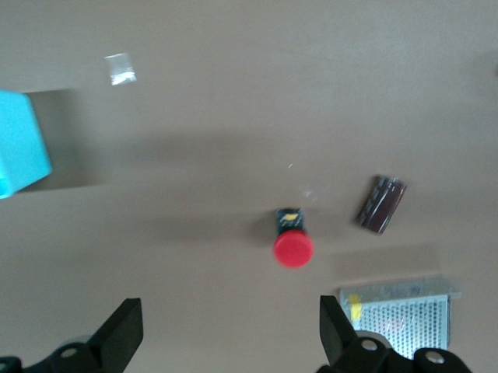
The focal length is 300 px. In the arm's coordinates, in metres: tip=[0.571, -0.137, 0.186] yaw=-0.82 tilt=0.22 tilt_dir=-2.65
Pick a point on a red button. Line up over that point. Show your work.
Red button: at (293, 248)
Spot straight below the gripper: (252, 192)
Error right in the image ≈ 0.044 m
Error up in the image ≈ -0.032 m
Image right, in the arm's axes = (cos(yaw), sin(yaw)) = (cos(-0.82), sin(-0.82)) = (0.682, -0.731)
Image up, in the arm's axes = (-sin(yaw), cos(yaw)) = (0.731, 0.682)
Move = error right × image right + error up × image up = 0.044 × (0.682, -0.731) + (-0.032) × (0.731, 0.682) = (0.007, -0.054) m
Target = tip + move = (0.571, -0.137) + (0.007, -0.054) = (0.578, -0.191) m
Distance to move = √(0.007² + (-0.054)²) = 0.054 m
Lined up before the move (within 0.02 m)? 0.054 ≥ 0.02, so no
